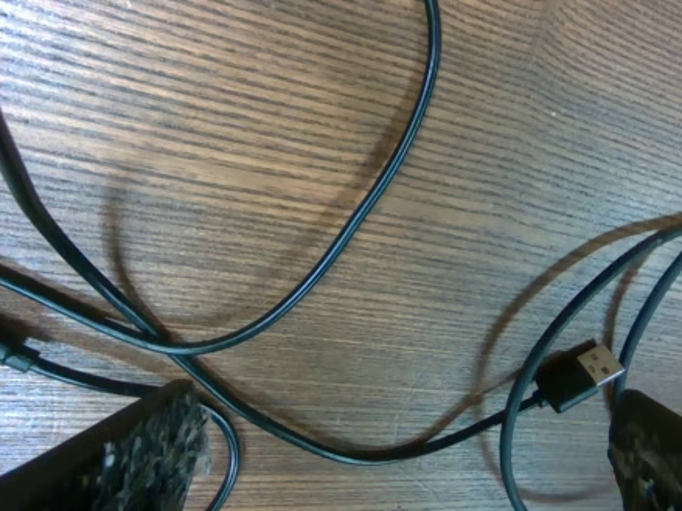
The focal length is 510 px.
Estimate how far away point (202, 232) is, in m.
0.130
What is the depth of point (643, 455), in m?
0.084
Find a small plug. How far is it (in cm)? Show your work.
Pixel: (578, 370)
Edges: (541, 394), (611, 354)
Apparent size = sqrt((611 - 541)**2 + (394 - 354)**2) = 81 px
True size ~ 3.0 cm
Depth = focal length * true size / apparent size = 510 * 3.0 / 81 = 18.9 cm
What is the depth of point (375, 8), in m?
0.128
